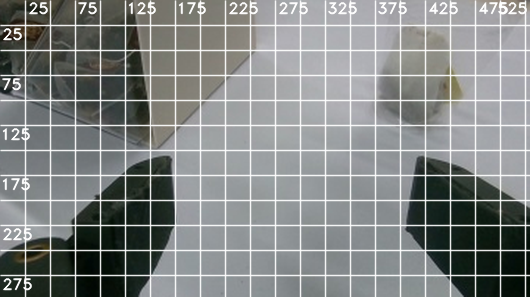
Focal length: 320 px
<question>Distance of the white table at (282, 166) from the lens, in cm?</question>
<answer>Around 19.1 cm.</answer>
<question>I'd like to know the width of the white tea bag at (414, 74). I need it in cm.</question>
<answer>Around 3.4 cm.</answer>
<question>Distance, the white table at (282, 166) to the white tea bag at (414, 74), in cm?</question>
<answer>Around 9.1 cm.</answer>
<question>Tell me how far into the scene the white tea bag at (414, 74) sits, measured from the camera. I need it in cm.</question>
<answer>Around 17.7 cm.</answer>
